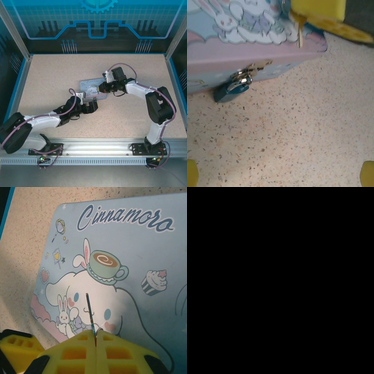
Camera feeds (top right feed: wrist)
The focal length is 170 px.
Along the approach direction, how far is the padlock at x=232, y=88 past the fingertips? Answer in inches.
2.6in.
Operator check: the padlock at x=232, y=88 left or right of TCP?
Left.
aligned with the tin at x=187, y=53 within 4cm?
Nope.
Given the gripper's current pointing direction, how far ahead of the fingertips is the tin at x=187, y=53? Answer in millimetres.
16mm.
